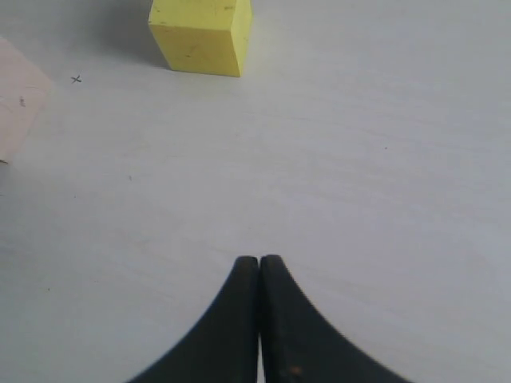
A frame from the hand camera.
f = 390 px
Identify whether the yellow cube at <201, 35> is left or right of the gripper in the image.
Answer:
left
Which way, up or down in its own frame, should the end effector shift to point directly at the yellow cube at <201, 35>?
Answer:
up
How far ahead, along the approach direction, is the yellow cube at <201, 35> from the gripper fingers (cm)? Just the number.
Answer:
19.8
